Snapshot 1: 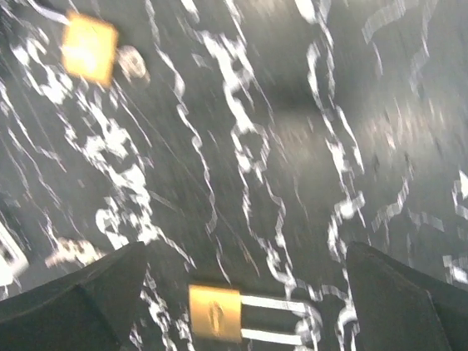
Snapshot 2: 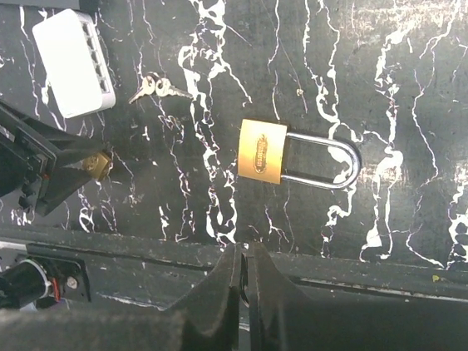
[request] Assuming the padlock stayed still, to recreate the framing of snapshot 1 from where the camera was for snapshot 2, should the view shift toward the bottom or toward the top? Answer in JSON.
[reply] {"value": "toward the top"}
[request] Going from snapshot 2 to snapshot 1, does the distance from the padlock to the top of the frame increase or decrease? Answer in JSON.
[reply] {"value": "increase"}
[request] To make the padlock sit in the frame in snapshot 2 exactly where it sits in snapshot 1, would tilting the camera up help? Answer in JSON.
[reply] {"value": "yes"}
